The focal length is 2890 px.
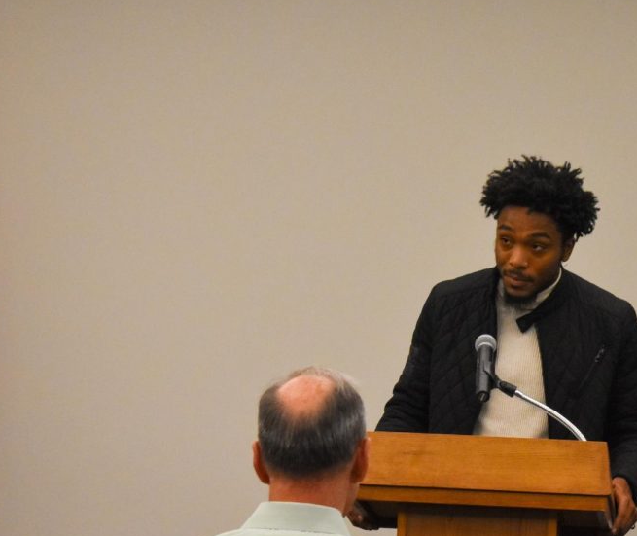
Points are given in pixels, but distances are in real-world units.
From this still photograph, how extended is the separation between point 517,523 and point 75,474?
520 centimetres

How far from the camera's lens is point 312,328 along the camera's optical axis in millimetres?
10968

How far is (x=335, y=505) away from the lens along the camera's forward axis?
13.8ft

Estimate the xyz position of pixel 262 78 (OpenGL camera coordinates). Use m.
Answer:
(-0.22, 0.74, -11.23)

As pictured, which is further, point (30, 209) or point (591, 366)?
point (30, 209)

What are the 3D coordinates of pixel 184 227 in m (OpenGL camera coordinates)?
(-0.52, 0.16, -11.19)

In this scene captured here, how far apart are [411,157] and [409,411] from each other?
3.36 metres

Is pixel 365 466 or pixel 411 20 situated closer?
pixel 365 466

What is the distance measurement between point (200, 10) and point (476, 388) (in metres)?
4.39

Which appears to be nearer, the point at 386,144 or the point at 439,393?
the point at 439,393

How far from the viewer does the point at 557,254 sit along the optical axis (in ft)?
24.6

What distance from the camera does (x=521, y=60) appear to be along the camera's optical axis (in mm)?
10950

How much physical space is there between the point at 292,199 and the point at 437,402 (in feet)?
12.1

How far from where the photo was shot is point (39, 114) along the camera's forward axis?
37.3ft

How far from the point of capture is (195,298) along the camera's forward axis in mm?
11136

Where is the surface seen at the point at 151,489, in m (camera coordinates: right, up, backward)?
(-0.64, -0.85, -11.04)

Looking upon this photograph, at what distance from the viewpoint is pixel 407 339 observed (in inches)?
428

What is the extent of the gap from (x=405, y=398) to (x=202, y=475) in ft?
11.0

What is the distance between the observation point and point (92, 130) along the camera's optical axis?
11.3 m

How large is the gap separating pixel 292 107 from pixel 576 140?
1.13m

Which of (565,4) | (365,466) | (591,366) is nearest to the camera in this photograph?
(365,466)

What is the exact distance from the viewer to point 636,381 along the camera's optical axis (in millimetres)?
7556

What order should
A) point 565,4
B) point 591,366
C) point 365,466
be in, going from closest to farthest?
point 365,466 → point 591,366 → point 565,4
